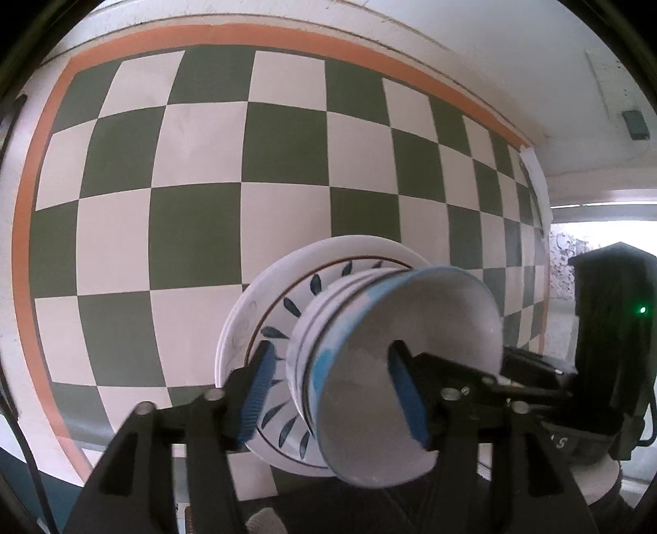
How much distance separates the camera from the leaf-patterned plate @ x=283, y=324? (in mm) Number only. 156
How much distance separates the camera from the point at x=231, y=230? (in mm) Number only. 180
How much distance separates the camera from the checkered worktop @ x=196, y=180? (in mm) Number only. 166
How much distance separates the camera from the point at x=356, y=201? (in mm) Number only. 221
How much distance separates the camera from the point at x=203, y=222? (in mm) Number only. 171
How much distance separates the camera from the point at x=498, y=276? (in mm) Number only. 324
